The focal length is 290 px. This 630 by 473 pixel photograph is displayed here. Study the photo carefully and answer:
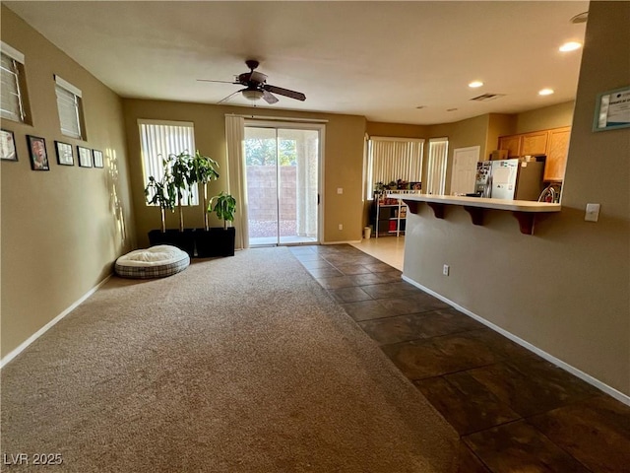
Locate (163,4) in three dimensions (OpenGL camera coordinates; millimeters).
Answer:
(-1125, 1725, -2166)

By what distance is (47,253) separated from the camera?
8.64ft

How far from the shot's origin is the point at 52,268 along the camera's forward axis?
2.70m

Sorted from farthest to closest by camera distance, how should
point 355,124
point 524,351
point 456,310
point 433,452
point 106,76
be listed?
point 355,124 → point 106,76 → point 456,310 → point 524,351 → point 433,452

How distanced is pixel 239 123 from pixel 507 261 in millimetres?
4651

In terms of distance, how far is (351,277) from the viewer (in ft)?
13.5

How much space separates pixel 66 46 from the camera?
2883mm

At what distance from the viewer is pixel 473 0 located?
2.07 meters

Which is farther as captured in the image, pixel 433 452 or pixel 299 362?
pixel 299 362

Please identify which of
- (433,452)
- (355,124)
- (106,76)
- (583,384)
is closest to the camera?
(433,452)

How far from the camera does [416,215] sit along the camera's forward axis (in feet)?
12.3

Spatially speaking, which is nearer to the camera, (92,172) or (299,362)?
(299,362)

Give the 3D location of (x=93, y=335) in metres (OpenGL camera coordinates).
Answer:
(-1.93, -0.86, -2.53)

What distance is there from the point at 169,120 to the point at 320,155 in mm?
2759

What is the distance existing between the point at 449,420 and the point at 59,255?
11.6 feet

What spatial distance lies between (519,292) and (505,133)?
4571 mm

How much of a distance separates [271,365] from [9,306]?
2.00 meters

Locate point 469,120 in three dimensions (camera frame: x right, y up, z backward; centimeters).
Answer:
(326, 245, -615)

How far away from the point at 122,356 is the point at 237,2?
2.80 metres

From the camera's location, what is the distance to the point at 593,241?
6.40 feet

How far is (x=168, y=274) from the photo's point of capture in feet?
13.2

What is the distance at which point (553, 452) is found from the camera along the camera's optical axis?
147 cm

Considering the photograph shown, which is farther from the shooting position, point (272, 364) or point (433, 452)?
point (272, 364)
